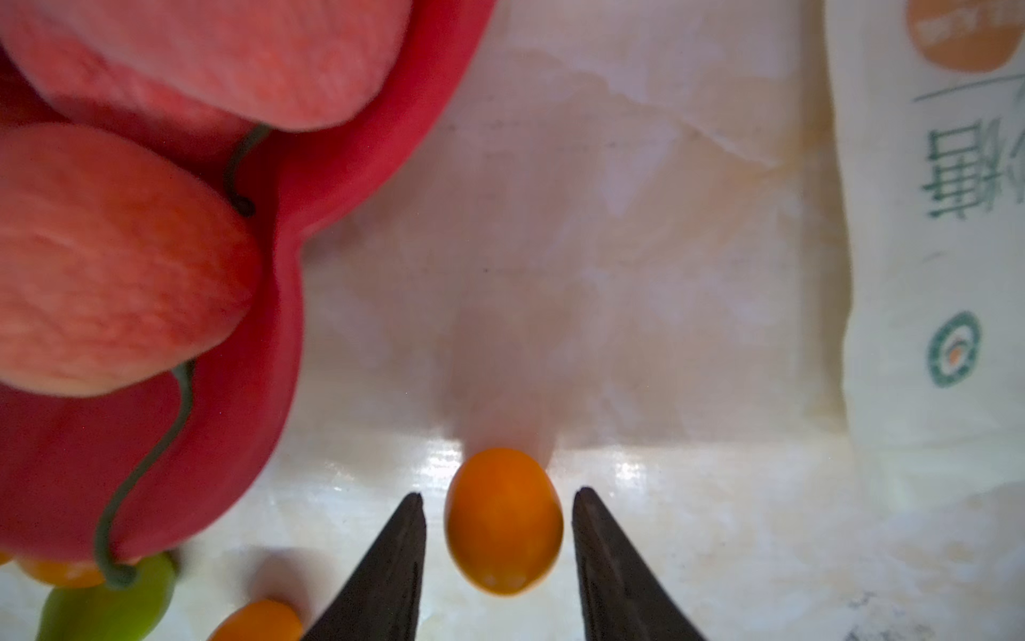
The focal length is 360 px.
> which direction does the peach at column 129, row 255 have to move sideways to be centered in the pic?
Right.
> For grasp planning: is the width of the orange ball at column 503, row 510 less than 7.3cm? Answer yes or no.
Yes.
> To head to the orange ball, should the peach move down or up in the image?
Down.
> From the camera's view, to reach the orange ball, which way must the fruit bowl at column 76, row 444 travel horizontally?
Right.
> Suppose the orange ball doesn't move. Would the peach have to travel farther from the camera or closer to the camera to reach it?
Farther.
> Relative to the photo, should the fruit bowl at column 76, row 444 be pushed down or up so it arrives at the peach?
Up.
